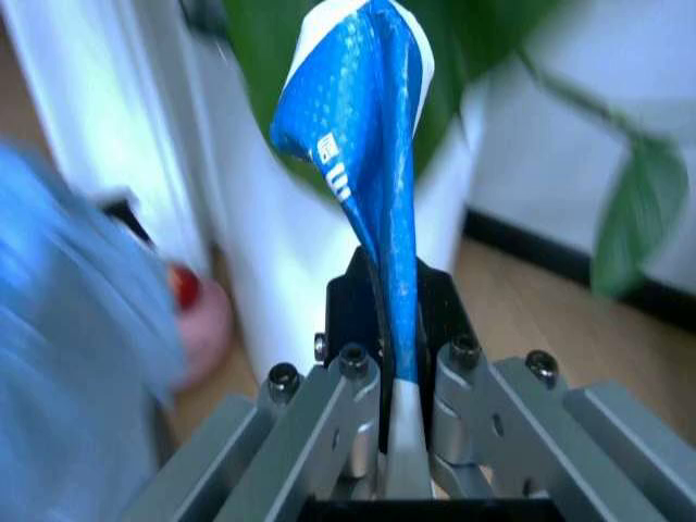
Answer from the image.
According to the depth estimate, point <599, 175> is 666 millimetres from the camera.
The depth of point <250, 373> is 605 millimetres.
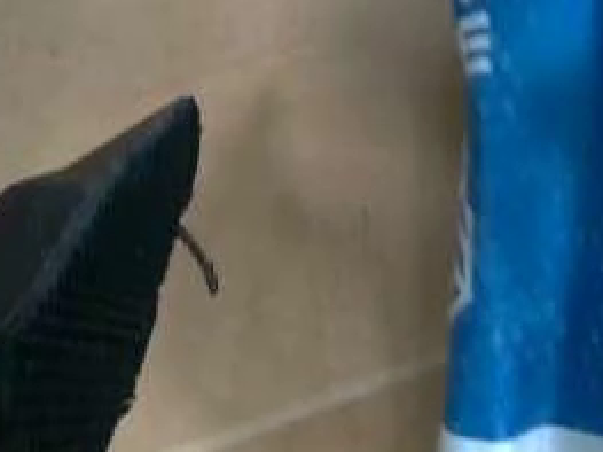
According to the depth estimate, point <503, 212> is 117 millimetres from the camera.
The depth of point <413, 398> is 153 millimetres.
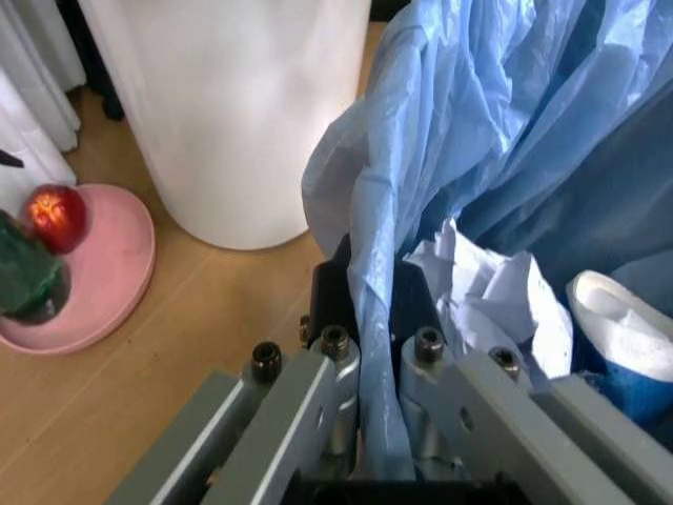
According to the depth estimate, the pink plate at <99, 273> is 495 millimetres from the camera.
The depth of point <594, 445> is 66 millimetres.
